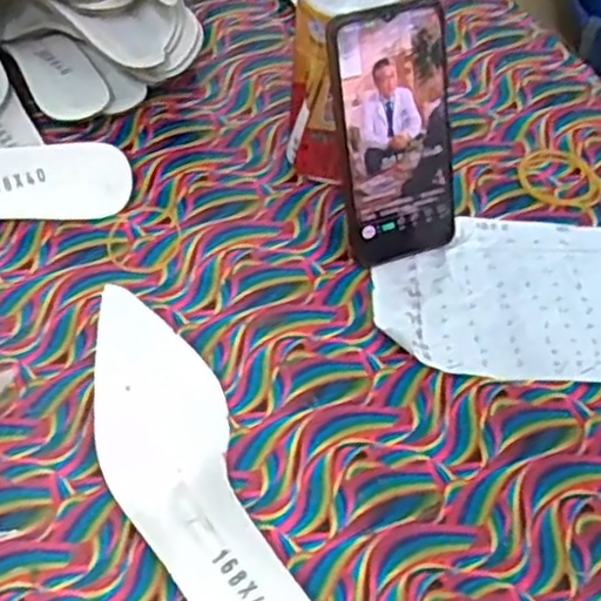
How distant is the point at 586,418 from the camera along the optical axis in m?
0.491

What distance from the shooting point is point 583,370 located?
20.18 inches

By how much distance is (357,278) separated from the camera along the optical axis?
54.0 centimetres

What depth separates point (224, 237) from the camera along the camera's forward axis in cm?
55.6

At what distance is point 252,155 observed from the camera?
609 mm

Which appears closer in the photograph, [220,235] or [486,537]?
[486,537]

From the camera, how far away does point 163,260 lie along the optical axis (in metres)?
0.541

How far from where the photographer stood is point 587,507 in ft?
1.491

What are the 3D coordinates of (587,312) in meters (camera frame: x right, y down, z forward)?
(0.194, 0.008, 0.539)

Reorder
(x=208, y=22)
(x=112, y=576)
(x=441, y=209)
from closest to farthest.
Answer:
(x=112, y=576), (x=441, y=209), (x=208, y=22)

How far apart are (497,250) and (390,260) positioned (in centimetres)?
7.8

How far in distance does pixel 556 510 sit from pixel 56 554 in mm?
279

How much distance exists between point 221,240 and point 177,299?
60 millimetres

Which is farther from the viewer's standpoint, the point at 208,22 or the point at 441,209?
the point at 208,22

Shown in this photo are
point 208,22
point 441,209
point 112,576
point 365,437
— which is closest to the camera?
point 112,576

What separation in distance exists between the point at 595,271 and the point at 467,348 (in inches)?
4.51

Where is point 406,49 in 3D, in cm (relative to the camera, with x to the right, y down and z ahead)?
(6.6, -15.5, 49.1)

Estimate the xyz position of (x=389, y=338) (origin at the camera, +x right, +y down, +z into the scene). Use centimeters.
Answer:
(5.6, 2.4, 50.4)

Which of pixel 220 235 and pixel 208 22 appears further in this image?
pixel 208 22

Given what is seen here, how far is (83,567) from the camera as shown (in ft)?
1.361

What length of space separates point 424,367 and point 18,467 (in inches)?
9.91

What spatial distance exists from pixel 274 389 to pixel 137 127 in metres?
0.261

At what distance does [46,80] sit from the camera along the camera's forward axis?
1.957 feet
